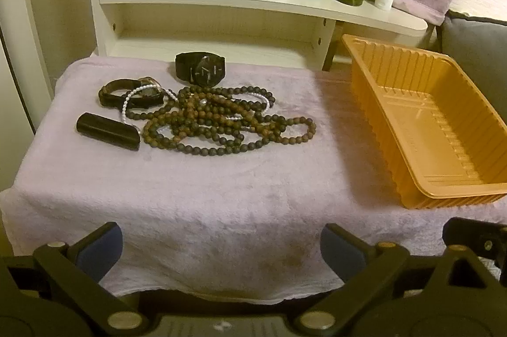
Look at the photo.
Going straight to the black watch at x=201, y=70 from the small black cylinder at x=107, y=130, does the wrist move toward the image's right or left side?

Right.

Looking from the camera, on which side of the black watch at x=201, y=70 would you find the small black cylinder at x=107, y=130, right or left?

Left.

